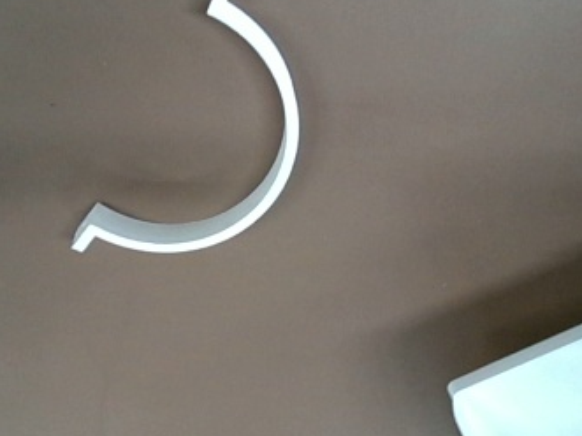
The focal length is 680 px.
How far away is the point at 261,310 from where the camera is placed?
475 millimetres

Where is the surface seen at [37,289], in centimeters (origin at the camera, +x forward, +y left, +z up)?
(45.4, 17.3, -4.9)

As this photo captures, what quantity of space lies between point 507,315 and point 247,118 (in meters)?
0.237

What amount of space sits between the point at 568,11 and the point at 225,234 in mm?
240

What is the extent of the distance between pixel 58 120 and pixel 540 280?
1.109 ft

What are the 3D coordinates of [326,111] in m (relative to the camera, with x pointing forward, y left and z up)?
(0.415, -0.021, 0.064)

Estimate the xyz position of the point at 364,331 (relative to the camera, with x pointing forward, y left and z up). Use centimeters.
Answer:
(49.0, -5.2, -8.1)

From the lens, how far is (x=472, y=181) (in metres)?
0.444

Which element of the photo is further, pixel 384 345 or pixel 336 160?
pixel 384 345

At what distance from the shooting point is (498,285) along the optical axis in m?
0.481

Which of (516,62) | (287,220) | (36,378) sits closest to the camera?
(516,62)

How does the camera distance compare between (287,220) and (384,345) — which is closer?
(287,220)

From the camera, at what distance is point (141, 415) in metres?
0.510

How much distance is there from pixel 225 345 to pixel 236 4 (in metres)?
0.236

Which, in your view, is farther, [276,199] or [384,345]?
[384,345]

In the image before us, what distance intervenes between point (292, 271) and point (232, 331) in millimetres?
64

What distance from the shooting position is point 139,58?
0.392 m

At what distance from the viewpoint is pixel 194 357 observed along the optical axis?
0.489 m

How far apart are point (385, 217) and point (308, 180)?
0.191ft

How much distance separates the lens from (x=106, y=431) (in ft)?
1.688

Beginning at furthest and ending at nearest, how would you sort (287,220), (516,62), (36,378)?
(36,378)
(287,220)
(516,62)

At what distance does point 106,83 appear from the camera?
39.7cm

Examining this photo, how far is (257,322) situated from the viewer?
48.0 cm
